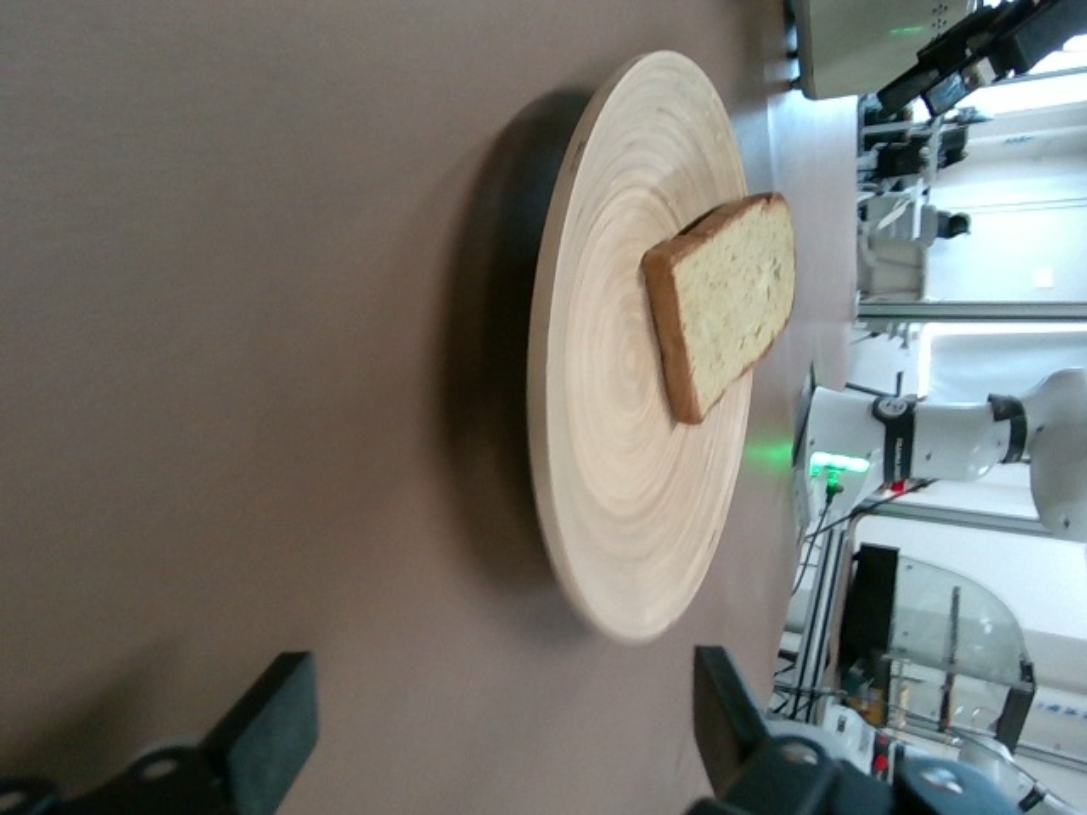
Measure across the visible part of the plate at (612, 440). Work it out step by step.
Physical size ~ 27.9 cm
Edge pixels: (639, 58), (639, 640)
Size in pixels = 640 - 58 = 582 px
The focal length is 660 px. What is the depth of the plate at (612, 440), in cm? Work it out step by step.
Depth = focal length * physical size / size in pixels = 660 * 27.9 / 582 = 31.6 cm
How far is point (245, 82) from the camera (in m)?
0.170
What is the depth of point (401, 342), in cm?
22.8
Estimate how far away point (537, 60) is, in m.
0.290
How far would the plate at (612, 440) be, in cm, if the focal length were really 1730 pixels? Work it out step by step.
Depth = focal length * physical size / size in pixels = 1730 * 27.9 / 582 = 82.9 cm
